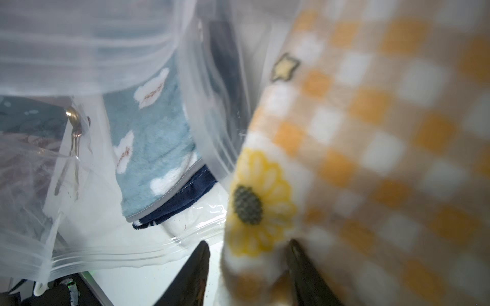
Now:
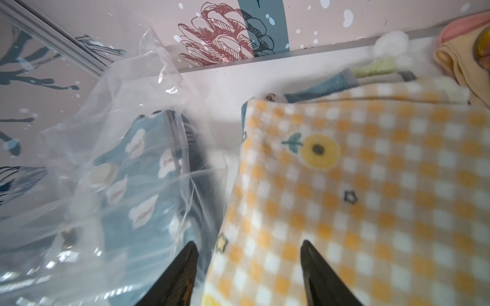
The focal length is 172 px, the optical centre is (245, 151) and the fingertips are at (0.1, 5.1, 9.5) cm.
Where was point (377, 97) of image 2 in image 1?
out of view
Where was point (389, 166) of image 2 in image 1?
out of view
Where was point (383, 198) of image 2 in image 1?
out of view
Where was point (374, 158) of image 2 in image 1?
out of view
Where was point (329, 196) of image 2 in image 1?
out of view
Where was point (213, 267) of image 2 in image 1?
[266, 107]
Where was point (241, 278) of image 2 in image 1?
[328, 120]
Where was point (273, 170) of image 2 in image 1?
out of view
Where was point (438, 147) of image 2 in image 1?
out of view
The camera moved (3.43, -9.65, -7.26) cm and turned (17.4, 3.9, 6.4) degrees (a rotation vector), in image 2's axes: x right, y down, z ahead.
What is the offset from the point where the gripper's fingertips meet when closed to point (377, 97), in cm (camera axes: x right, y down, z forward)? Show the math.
Same point in image 1: out of view, so can't triangulate
Estimated depth ≈ 17.9 cm
Right of the camera ≈ 13.7 cm
Down from the camera ≈ -5.3 cm
Offset = (right, down, depth) − fingertips = (13.7, -5.3, 17.9) − (0.1, 5.1, 9.5) = (13.6, -10.4, 8.4) cm
Would closing now pinch that exact spot? no
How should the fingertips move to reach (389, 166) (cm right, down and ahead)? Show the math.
Same point in image 1: out of view, so can't triangulate
Estimated depth ≈ 15.3 cm
Right of the camera = (x − centre x) × depth / focal length = (389 − 245) × 15.3 / 172 = 12.8 cm
Down from the camera = (y − centre y) × depth / focal length = (166 − 151) × 15.3 / 172 = 1.3 cm
Offset = (right, down, depth) − fingertips = (12.8, 1.3, 15.3) − (0.1, 5.1, 9.5) = (12.7, -3.8, 5.8) cm
Would closing now pinch that exact spot? no
